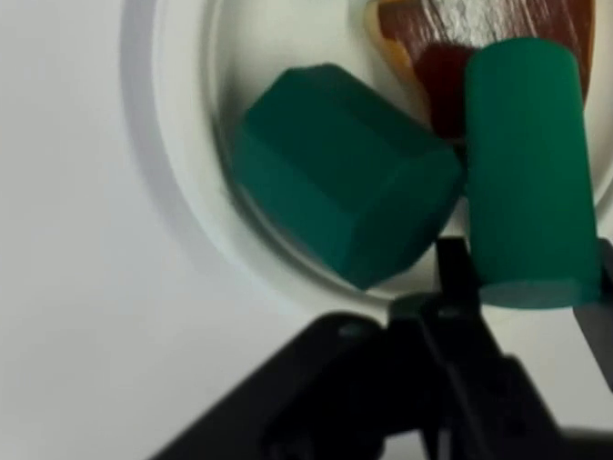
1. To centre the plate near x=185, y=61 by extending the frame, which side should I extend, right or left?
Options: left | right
left
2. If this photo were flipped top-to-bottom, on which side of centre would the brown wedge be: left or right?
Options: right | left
right
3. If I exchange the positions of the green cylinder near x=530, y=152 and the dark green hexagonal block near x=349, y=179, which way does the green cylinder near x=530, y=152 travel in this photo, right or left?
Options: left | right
left
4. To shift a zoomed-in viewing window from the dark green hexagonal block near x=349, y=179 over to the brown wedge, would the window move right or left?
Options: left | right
right
